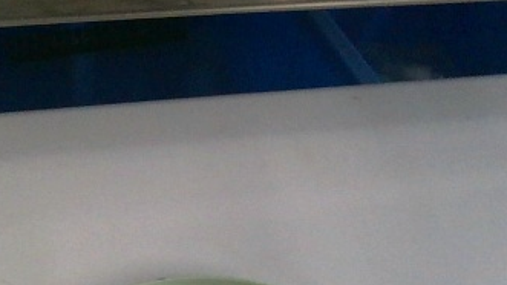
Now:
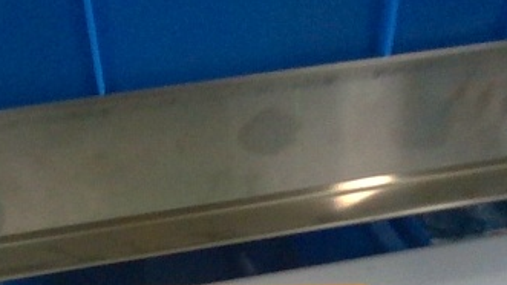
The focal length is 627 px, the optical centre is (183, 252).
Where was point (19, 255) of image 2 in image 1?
out of view
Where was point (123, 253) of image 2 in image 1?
[31, 16]
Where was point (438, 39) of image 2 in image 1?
out of view
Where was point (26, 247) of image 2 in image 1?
out of view
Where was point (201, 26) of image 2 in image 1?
out of view
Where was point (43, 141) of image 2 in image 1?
out of view
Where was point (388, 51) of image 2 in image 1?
out of view
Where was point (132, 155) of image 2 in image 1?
out of view
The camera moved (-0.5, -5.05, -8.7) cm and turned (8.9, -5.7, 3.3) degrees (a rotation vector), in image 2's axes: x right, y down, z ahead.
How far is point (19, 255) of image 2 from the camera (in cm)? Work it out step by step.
Match in image 1: out of view, so can't triangulate
Depth ~ 33.8 cm
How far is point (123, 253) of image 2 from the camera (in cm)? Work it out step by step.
Match in image 1: (31, 16)
Lens distortion: small
Corrected for the turn = (31, 16) rotated by (-8.9, 5.7, -3.3) degrees = (91, 132)
Disparity in y = 132 - 253 = -121 px
Pixels from centre = 132 - 252 = -120 px
Depth = (focal length * move down - pixels from centre * move ahead) / disparity = (627 * (-5.05) - (-120) * (-8.7)) / (-121) = (-3166.35 - 1044) / (-121) = -4210.35 / (-121) = 34.8 cm
